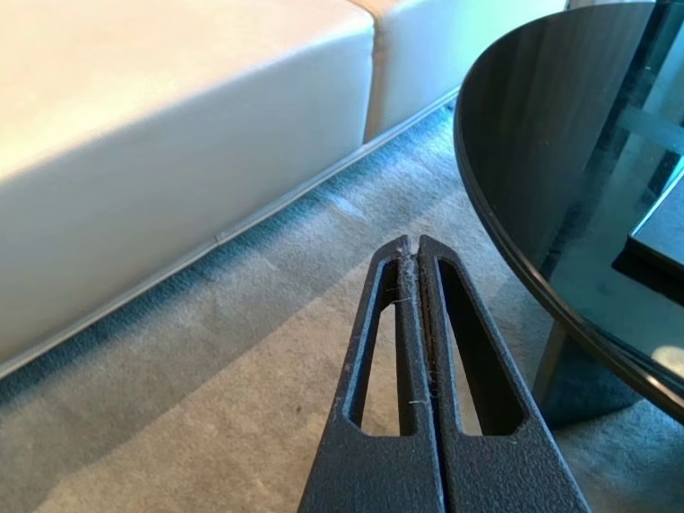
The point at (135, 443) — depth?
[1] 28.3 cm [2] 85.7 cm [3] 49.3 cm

2

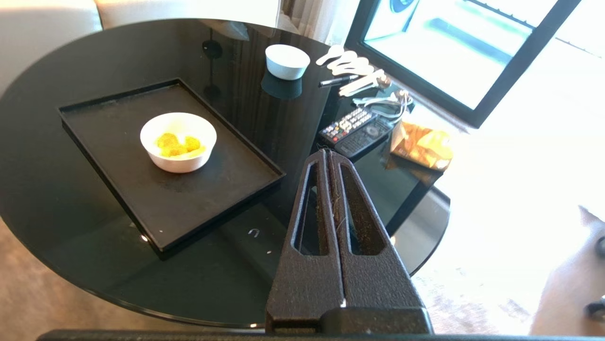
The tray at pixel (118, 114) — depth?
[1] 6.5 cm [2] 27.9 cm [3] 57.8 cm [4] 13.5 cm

3

